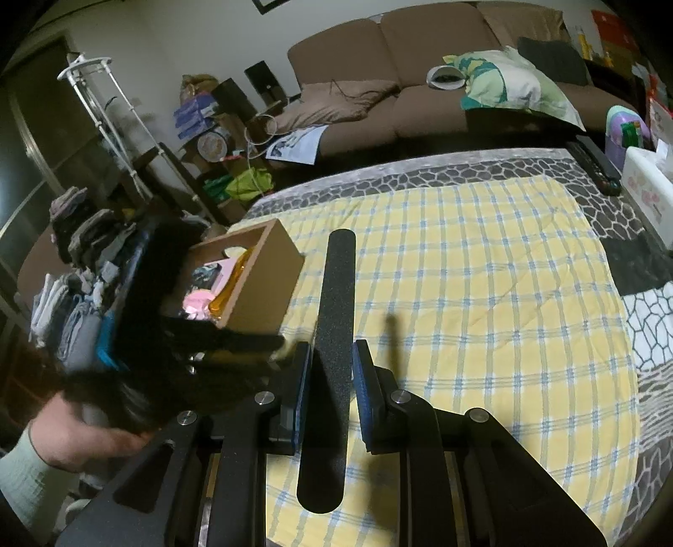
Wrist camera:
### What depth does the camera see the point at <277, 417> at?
about 7.5 cm

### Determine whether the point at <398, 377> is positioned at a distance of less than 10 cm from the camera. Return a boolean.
false

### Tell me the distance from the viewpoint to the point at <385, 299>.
about 30.0 cm

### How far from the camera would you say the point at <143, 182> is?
about 87.4 cm

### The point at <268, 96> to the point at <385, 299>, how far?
about 177.2 cm

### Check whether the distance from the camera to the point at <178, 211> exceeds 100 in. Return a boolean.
false

